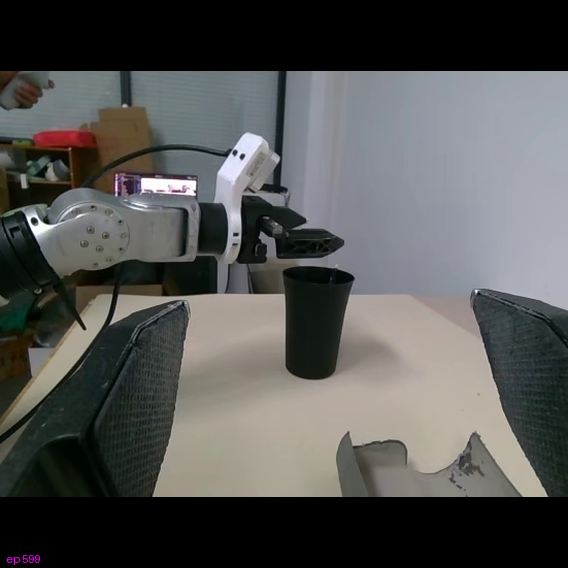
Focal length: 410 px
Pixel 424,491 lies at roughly 30 centimetres from the camera.
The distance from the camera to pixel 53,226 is 30 centimetres.
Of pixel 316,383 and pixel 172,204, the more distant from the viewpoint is pixel 316,383.
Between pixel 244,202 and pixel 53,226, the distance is 16 centimetres.
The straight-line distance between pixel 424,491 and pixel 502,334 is 26 centimetres.
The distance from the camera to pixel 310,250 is 40 centimetres.
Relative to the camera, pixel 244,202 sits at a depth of 37 centimetres.
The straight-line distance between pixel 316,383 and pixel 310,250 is 15 centimetres.
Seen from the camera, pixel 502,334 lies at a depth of 9 centimetres.
